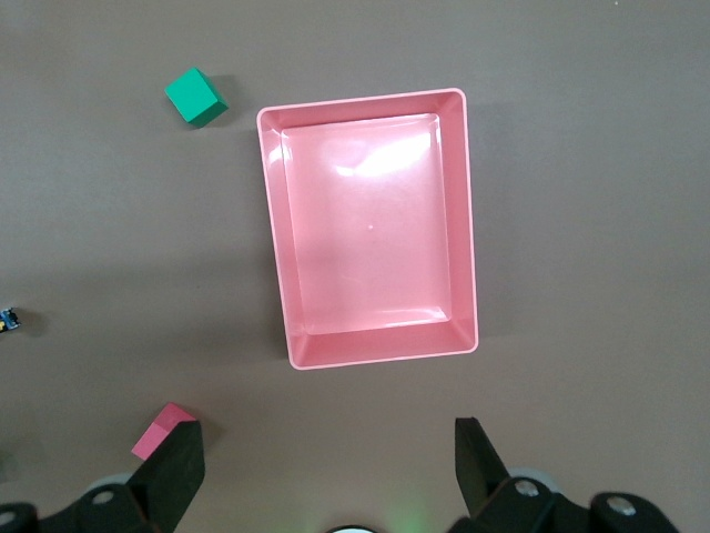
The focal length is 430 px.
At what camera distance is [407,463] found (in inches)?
26.73

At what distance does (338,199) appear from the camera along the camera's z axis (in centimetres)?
60.1

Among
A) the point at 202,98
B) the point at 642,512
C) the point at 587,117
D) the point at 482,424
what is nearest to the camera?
the point at 642,512

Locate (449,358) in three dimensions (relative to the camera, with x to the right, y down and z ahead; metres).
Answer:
(0.139, 0.135, 0.646)

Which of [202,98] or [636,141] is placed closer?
[202,98]

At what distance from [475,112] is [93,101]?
51.6 cm

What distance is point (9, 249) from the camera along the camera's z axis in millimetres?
610

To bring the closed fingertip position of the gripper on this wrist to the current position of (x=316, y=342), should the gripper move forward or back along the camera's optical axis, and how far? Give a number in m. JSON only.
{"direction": "forward", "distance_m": 0.447}

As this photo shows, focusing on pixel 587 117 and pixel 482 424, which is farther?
pixel 482 424

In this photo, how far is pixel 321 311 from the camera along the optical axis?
24.89 inches

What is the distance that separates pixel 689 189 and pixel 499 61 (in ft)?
1.069

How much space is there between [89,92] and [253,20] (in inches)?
9.51

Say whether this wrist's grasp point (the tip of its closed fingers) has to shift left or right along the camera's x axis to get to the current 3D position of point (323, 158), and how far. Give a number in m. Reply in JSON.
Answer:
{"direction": "left", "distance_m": 0.036}

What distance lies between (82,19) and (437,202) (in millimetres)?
527

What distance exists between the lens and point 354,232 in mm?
610

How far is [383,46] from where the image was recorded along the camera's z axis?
0.563 m

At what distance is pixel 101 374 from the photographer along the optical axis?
64.7 cm

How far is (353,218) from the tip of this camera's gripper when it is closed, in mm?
462

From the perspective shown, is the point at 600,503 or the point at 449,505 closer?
the point at 600,503

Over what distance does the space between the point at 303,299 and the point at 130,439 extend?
35.8 cm

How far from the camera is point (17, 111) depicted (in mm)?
575

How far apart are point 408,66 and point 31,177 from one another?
1.775 feet

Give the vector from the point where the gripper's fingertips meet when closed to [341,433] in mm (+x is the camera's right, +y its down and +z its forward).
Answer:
(-15, 198, 504)

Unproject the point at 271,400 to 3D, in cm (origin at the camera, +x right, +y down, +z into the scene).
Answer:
(-13.2, 20.2, 65.7)

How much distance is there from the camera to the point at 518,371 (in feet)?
2.135

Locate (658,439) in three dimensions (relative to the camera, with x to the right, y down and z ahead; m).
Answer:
(0.477, 0.271, 0.674)

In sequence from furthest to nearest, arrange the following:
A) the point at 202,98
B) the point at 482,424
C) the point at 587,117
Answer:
the point at 482,424
the point at 587,117
the point at 202,98
